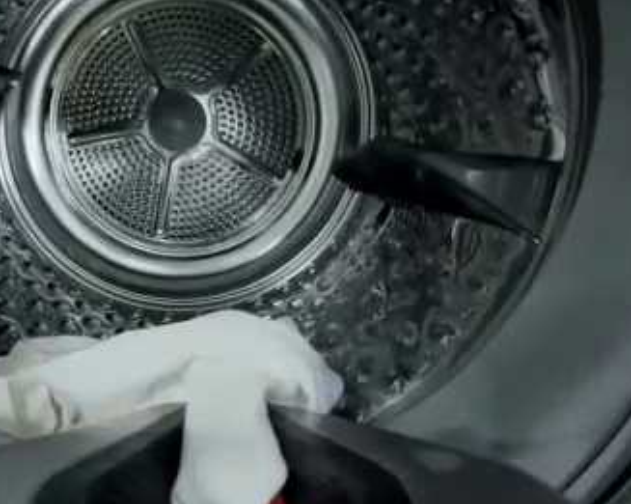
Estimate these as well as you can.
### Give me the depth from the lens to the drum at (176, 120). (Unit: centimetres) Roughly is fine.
39cm

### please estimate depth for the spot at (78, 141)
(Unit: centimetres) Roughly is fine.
34cm

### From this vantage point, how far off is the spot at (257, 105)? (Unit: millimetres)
431mm

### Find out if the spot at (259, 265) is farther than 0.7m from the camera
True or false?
False

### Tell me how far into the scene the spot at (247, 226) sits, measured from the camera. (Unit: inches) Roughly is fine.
18in

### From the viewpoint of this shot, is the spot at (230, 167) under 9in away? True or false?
False

